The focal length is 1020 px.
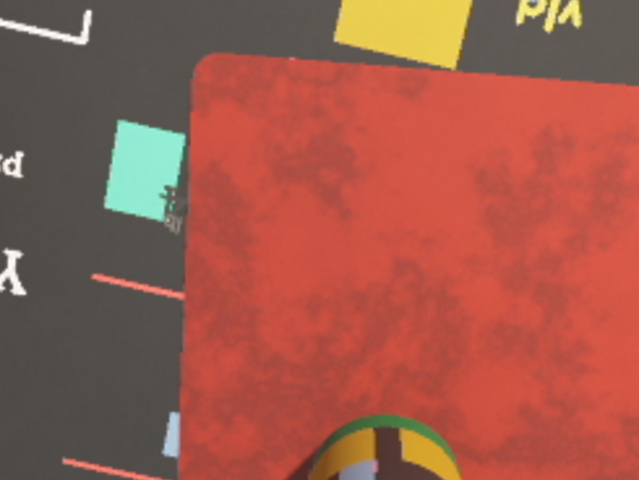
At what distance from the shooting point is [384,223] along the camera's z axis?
0.391 metres

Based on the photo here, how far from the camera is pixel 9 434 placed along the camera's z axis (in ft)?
1.356

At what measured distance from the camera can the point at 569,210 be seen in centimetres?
38.6

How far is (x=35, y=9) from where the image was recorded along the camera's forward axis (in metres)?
0.384

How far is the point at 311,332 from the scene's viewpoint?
399 millimetres

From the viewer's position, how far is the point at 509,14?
0.376 metres

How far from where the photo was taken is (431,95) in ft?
1.253

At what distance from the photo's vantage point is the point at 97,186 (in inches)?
15.52
